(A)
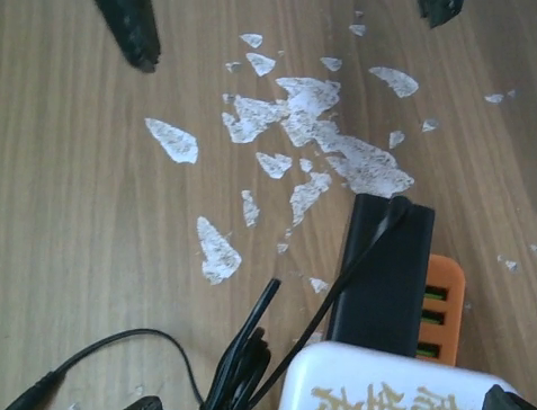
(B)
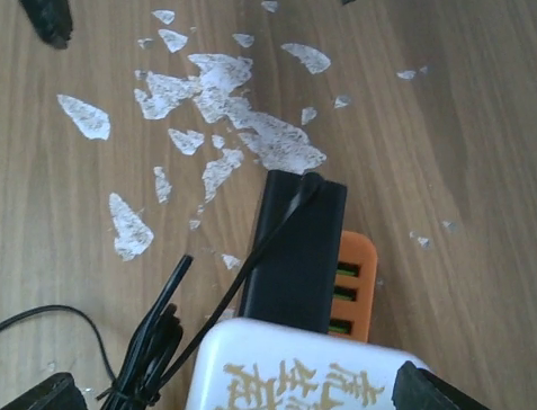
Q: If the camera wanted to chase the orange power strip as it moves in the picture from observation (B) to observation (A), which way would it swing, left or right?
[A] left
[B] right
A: [B] right
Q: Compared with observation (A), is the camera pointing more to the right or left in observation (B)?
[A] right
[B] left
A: [A] right
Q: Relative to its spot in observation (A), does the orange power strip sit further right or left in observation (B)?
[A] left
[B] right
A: [A] left
